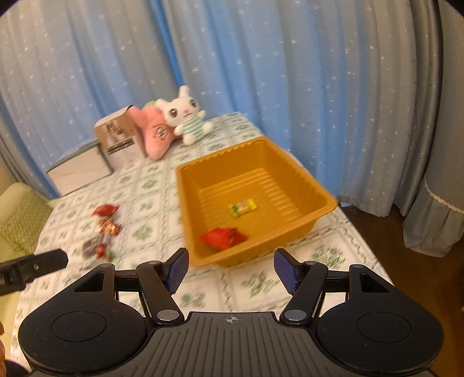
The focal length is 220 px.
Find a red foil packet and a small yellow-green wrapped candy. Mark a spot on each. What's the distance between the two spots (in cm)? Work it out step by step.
Red foil packet: pixel (223, 237), depth ≈ 32.4 cm
Small yellow-green wrapped candy: pixel (243, 207), depth ≈ 39.9 cm
Difference in the image plane ≈ 5.4 cm
Depth difference = 39.9 - 32.4 = 7.5 cm
Distance = √(difference in the image plane² + depth difference²) = √(5.4² + 7.5²) = 9.2 cm
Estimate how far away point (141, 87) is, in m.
0.804
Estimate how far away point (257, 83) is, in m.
0.818
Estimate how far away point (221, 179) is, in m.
0.492
